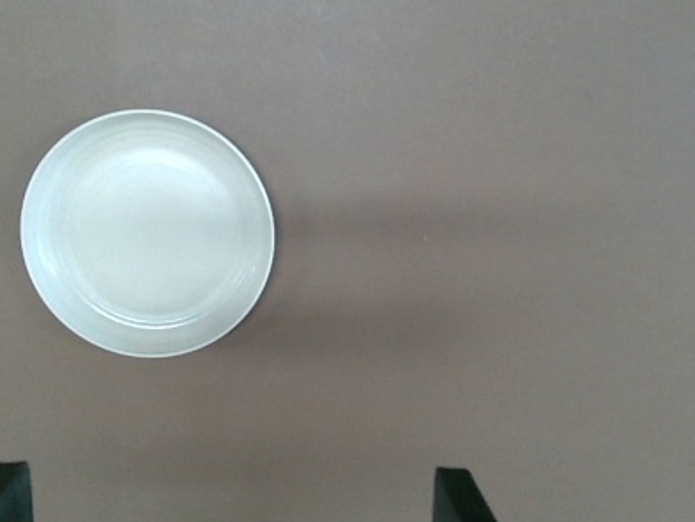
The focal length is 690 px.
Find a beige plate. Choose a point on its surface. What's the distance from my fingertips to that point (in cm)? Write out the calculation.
Where the fingertips would meet: at (238, 482), depth ≈ 16.4 cm
Beige plate: at (147, 234), depth ≈ 55.6 cm
Ahead = object depth - fingertip depth = 55.6 - 16.4 = 39.2 cm
Right of the fingertips ≈ -10.0 cm
Down from the fingertips ≈ -5.8 cm
Straight-line distance = √(ahead² + right² + down²) = √(39.2² + (-10.0)² + (-5.8)²) = 40.9 cm
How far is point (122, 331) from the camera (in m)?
0.562
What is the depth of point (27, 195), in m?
0.526
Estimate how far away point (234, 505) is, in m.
0.605
